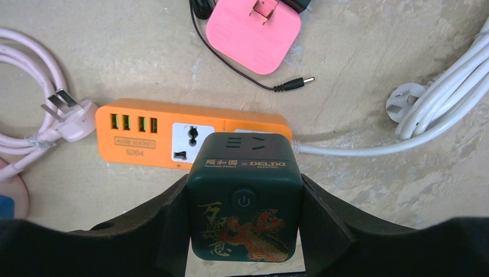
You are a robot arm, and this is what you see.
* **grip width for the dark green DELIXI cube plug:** 5 centimeters
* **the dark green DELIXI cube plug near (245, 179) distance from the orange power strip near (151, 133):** 12 centimeters
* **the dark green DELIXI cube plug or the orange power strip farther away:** the orange power strip
